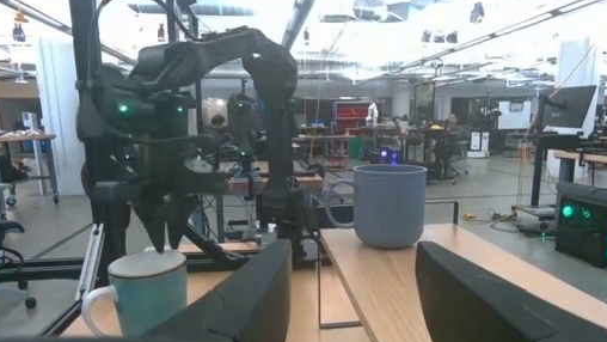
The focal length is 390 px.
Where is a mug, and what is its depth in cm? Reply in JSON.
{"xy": [147, 273], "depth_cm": 47.2}
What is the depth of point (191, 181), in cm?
51.8
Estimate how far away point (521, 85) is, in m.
5.69
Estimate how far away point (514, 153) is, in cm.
562.5
